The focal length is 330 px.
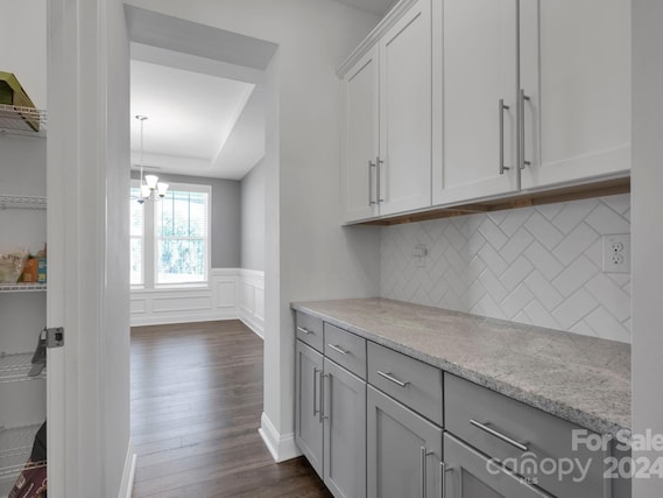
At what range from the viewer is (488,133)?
1.26 m

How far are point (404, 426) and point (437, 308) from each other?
86cm

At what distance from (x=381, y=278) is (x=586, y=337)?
1300 millimetres

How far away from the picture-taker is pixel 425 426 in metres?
1.05

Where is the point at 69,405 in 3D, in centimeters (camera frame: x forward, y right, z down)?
(106, -88, 52)

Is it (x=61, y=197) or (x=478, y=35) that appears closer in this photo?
(x=61, y=197)

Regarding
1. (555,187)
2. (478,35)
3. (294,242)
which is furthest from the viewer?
(294,242)

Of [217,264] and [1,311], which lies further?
[217,264]

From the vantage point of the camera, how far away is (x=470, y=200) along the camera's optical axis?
135 cm

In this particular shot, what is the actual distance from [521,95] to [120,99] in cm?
179

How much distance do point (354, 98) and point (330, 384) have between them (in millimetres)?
1725

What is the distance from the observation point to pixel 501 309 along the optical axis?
5.09 ft

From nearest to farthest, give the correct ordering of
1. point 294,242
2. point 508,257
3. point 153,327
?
point 508,257 < point 294,242 < point 153,327

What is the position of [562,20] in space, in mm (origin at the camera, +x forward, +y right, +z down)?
(1023, 698, -693)

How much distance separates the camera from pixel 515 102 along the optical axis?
1159mm

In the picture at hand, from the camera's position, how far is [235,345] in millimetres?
4444

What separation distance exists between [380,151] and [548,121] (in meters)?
0.93

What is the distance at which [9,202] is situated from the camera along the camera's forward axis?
4.67 ft

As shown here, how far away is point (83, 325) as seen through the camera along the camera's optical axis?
1085 mm

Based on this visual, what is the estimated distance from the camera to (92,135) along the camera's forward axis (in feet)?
3.69

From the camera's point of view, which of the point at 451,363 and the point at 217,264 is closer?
the point at 451,363

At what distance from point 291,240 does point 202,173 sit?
15.5 feet

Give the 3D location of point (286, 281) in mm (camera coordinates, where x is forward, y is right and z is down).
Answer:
(2095, -296, 210)
